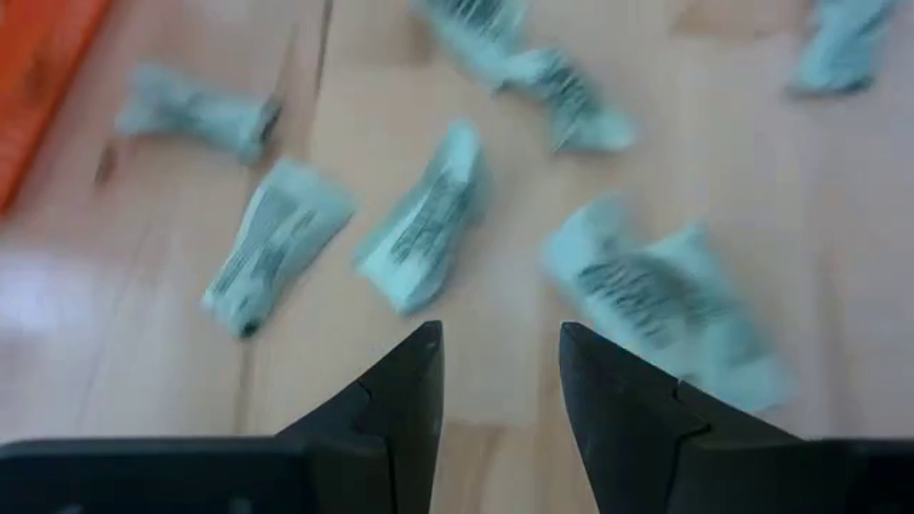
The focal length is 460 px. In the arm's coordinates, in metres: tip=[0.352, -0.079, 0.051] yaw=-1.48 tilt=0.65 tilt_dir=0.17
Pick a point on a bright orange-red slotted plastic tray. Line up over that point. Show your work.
Bright orange-red slotted plastic tray: pixel (49, 27)
Where the gripper would land: (500, 359)
Error right in the image ≈ -0.169 m
Error up in the image ≈ 0.122 m
Image right, in the arm's axes = (cos(yaw), sin(yaw)) = (cos(-1.48), sin(-1.48)) = (0.091, -0.996)
Image up, in the arm's axes = (-sin(yaw), cos(yaw)) = (0.996, 0.091)
Move = error right × image right + error up × image up = -0.169 × (0.091, -0.996) + 0.122 × (0.996, 0.091) = (0.106, 0.179) m
New position = tip + move = (0.352, -0.079) + (0.106, 0.179) = (0.458, 0.100) m
Distance to move = √(0.106² + 0.179²) = 0.208 m
Lined up already (within 0.02 m)? 0.208 ≥ 0.02, so no
